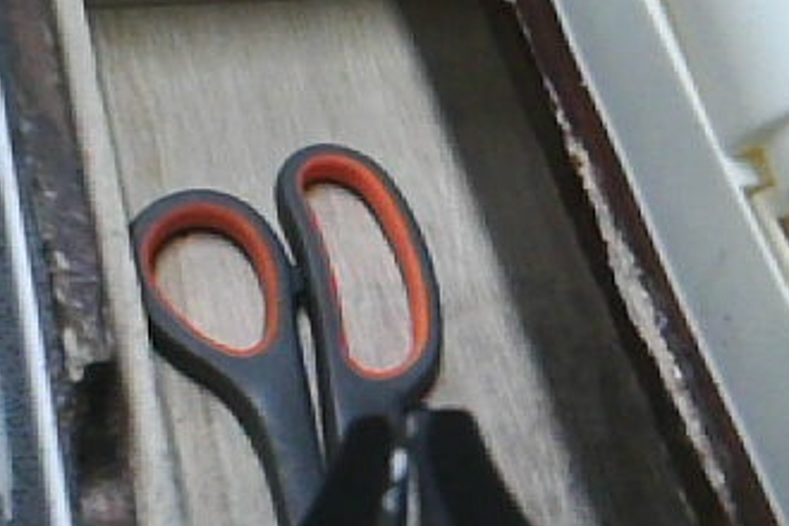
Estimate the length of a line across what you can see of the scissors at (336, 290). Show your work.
Real size ≈ 6.7 cm
Edge pixels: (201, 382), (421, 234)
Size in pixels = √((421 − 201)² + (382 − 234)²) = 265 px
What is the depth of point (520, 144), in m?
0.33
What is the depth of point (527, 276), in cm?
31.2
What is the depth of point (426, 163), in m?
0.32
